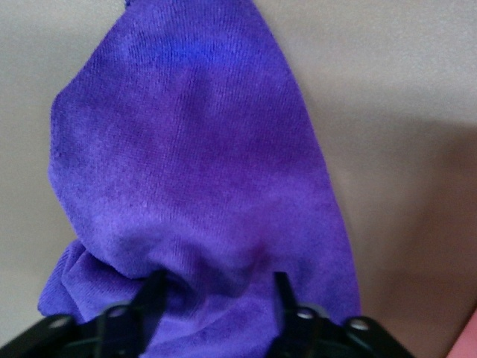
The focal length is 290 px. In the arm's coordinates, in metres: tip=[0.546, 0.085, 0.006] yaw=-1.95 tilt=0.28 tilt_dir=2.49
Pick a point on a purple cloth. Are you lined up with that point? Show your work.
Purple cloth: at (188, 168)
Spot straight below the gripper: (221, 285)
Gap right in the image ≈ -0.010 m
Gap up in the image ≈ 0.076 m
Image right, in the arm's axes = (cos(yaw), sin(yaw)) = (cos(-1.95), sin(-1.95)) = (-0.370, -0.929)
Image up, in the arm's axes = (-sin(yaw), cos(yaw)) = (0.929, -0.370)
Move = gap right × image right + gap up × image up = -0.010 × (-0.370, -0.929) + 0.076 × (0.929, -0.370) = (0.074, -0.019) m
Goal = tip + move = (0.546, 0.085) + (0.074, -0.019) = (0.620, 0.066) m
Length of the move = √(0.074² + (-0.019)²) = 0.076 m
Lined up (within 0.02 m)? 0.076 ≥ 0.02, so no
